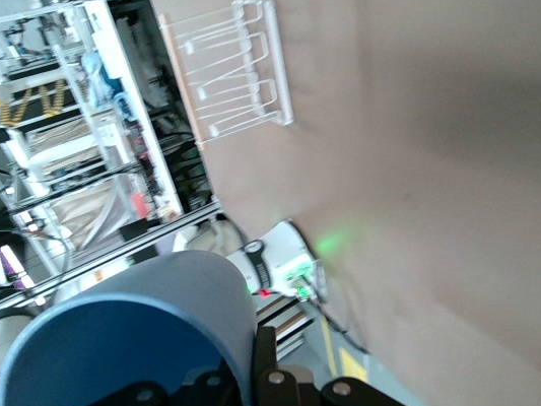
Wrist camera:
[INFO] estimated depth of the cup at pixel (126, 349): 18 centimeters
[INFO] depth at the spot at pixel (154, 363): 19 centimeters
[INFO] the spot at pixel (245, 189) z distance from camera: 132 centimeters
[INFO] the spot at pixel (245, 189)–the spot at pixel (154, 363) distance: 114 centimeters
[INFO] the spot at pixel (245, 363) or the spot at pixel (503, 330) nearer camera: The spot at pixel (245, 363)
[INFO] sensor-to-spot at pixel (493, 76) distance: 39 centimeters
